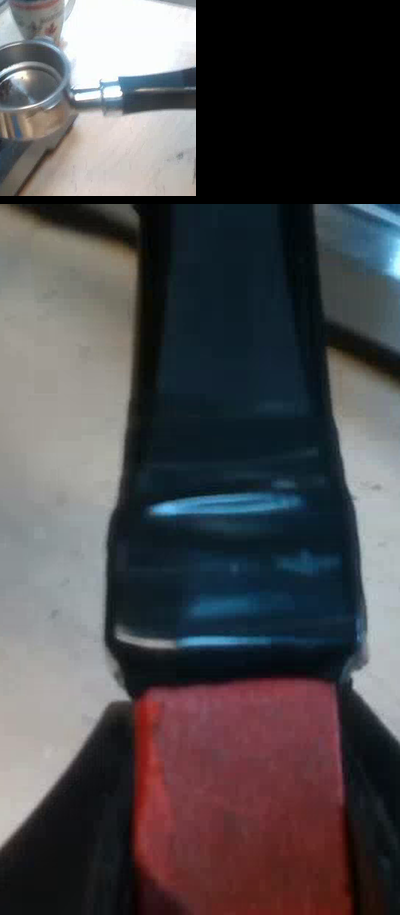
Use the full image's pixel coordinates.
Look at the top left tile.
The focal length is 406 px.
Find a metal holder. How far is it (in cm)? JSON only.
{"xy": [21, 92], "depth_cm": 32.6}
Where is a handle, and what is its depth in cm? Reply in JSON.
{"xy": [174, 88], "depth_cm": 29.2}
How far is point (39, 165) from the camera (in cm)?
44.5
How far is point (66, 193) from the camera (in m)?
0.417
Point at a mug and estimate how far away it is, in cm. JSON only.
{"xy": [37, 6], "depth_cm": 54.1}
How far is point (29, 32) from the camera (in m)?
0.577
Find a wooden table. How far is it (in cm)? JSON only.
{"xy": [143, 159], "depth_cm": 44.6}
